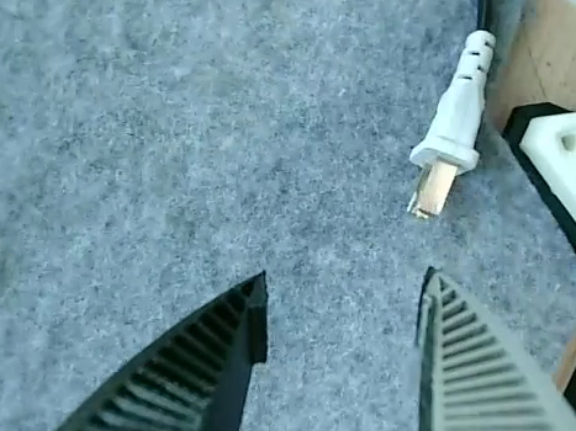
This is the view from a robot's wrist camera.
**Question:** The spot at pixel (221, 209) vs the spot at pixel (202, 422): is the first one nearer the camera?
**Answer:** no

